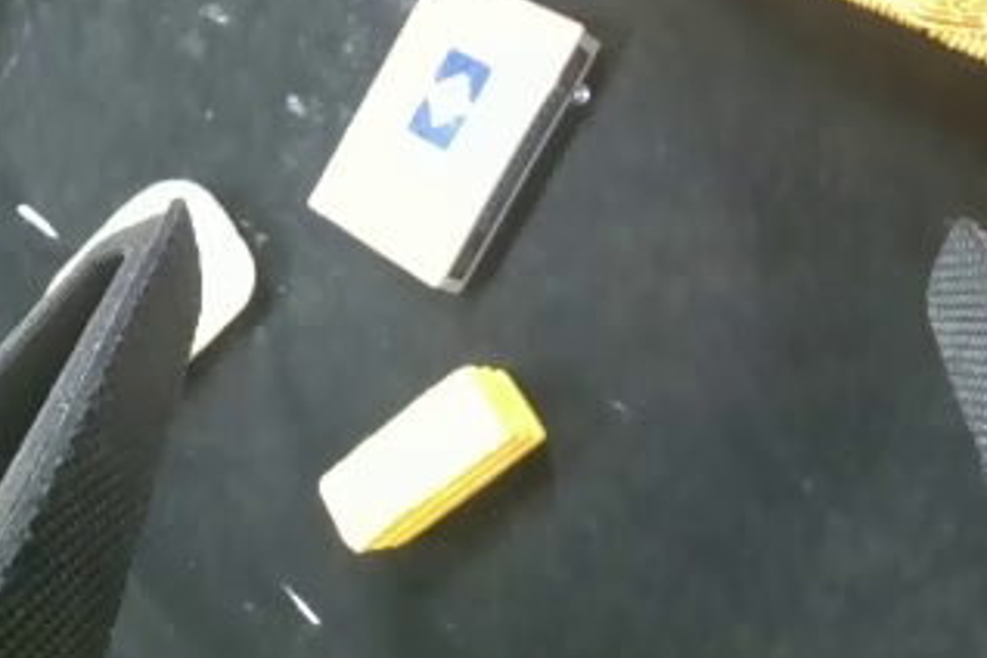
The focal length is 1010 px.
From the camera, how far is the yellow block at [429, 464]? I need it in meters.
0.311 meters
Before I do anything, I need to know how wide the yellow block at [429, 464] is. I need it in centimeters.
3.4 centimeters
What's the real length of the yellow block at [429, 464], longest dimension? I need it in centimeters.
7.2 centimeters
